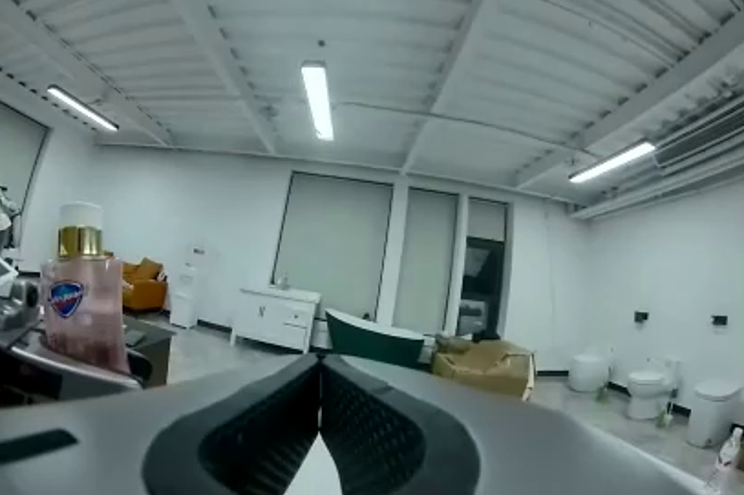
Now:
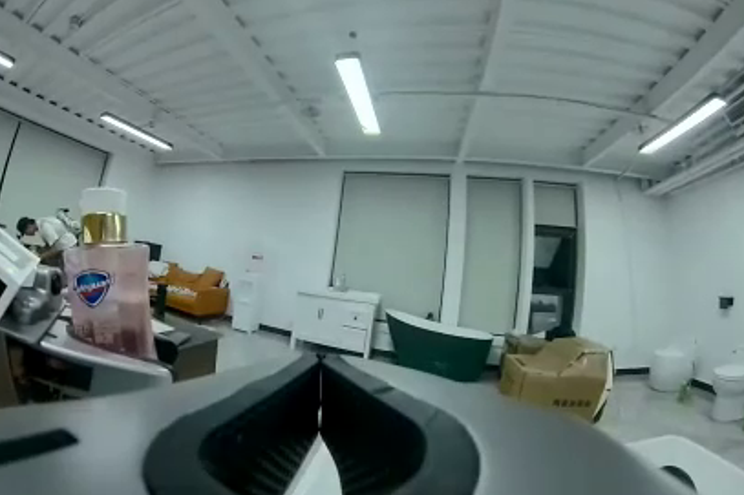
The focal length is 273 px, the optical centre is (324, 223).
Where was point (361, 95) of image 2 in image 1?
[320, 102]
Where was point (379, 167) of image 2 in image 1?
[326, 170]
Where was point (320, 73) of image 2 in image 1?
[284, 75]
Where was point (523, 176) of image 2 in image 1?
[460, 191]
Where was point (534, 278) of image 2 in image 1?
[463, 285]
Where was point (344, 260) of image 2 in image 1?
[286, 258]
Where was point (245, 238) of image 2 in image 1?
[187, 230]
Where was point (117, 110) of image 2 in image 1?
[66, 83]
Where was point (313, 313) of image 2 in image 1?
[254, 310]
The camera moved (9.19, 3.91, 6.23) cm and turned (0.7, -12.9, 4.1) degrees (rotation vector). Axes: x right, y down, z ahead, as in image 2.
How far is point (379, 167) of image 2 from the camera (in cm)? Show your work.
Same point in image 1: (326, 170)
Lens distortion: small
Corrected for the turn = (326, 170) rotated by (-0.7, 12.9, -4.1) degrees = (385, 170)
Shift in x = 385 − 379 = 6 px, too small to triangulate
Estimated depth ≈ 386.7 cm
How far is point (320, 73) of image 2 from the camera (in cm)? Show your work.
Same point in image 1: (284, 75)
Lens distortion: too large to triangulate
Estimated depth ≈ 237.7 cm
